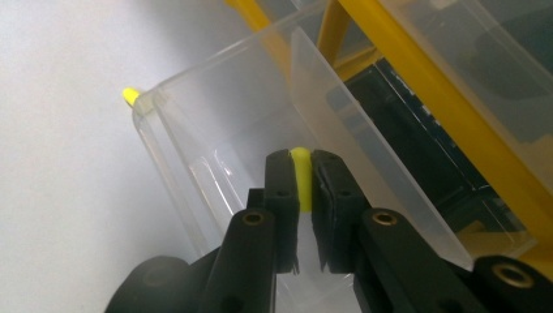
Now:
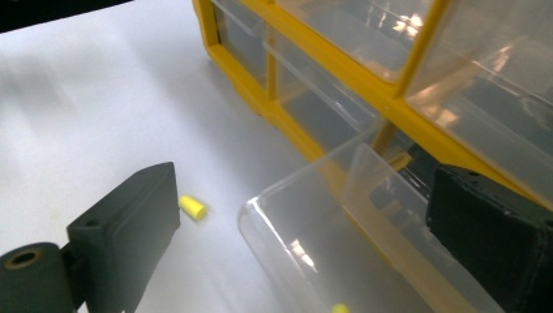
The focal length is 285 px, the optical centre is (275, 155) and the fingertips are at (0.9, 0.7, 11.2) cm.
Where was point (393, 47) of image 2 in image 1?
out of view
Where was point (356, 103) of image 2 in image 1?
out of view
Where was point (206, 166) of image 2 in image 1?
[155, 55]
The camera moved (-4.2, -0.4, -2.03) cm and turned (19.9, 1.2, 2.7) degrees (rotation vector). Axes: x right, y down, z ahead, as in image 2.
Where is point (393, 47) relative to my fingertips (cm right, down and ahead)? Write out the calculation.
In image 1: out of view, so can't triangulate
Depth by eye ≈ 14.0 cm
Right of the camera = (x − centre x) × depth ÷ focal length = (393 − 275) × 14.0 ÷ 285 = 5.8 cm
Down from the camera = (y − centre y) × depth ÷ focal length = (47 − 155) × 14.0 ÷ 285 = -5.3 cm
From the fingertips = (right, down, depth) − fingertips = (5.8, -5.3, 14.0) − (0.9, 0.7, 11.2) = (4.9, -6.0, 2.8) cm
If I closed now, would that point be between the fingertips? no
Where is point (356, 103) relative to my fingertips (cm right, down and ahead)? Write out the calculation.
In image 1: out of view, so can't triangulate
Depth by eye ≈ 16.6 cm
Right of the camera = (x − centre x) × depth ÷ focal length = (356 − 275) × 16.6 ÷ 285 = 4.7 cm
Down from the camera = (y − centre y) × depth ÷ focal length = (103 − 155) × 16.6 ÷ 285 = -3.0 cm
From the fingertips = (right, down, depth) − fingertips = (4.7, -3.0, 16.6) − (0.9, 0.7, 11.2) = (3.8, -3.7, 5.4) cm
If I closed now, would that point be between the fingertips? no
